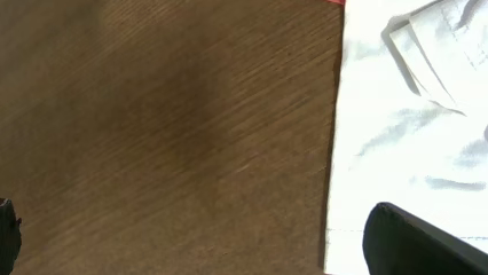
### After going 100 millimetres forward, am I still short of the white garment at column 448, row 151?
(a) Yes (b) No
b

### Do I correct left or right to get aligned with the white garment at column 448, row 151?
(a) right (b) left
a

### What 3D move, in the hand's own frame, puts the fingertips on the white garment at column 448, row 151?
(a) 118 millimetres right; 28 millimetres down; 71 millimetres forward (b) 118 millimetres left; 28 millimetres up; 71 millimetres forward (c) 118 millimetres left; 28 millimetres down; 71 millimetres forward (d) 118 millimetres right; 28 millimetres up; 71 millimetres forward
a

